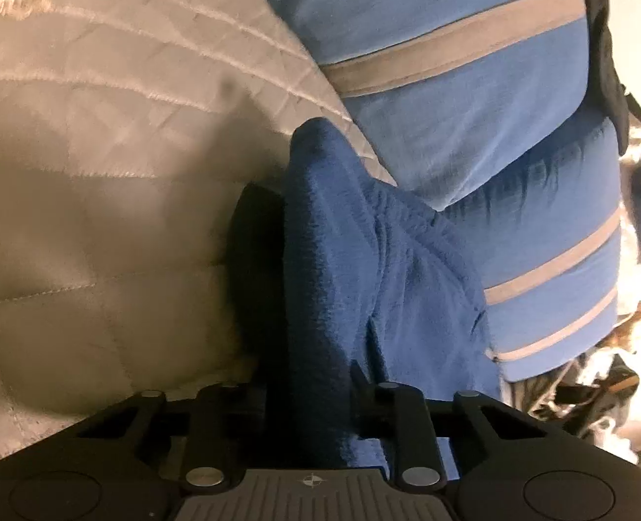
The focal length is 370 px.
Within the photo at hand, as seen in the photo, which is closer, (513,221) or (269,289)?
(269,289)

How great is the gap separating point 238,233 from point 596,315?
0.749 metres

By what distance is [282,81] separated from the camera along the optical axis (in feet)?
0.802

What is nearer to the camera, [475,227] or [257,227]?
[257,227]

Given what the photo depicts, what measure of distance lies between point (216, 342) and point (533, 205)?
0.422 metres

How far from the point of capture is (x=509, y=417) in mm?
79

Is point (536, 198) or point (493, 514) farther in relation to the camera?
point (536, 198)

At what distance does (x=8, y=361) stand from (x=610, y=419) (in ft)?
4.627

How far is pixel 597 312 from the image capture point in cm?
58.1

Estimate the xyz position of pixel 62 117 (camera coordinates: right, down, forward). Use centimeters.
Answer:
(-9.2, -5.4, 10.0)

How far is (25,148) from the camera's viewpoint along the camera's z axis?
0.086 m

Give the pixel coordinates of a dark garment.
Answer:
(610, 65)

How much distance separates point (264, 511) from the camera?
1.93 inches

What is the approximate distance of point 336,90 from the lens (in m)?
0.312

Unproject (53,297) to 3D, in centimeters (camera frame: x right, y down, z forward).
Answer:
(-8.0, 1.0, 8.8)

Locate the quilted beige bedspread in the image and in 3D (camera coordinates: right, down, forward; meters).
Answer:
[69, 212], at (-0.082, -0.017, 0.098)

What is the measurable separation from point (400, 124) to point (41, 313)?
323 millimetres

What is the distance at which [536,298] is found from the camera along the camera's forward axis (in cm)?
52.0

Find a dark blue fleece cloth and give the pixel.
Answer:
[363, 262]

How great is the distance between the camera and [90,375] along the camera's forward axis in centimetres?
9.2
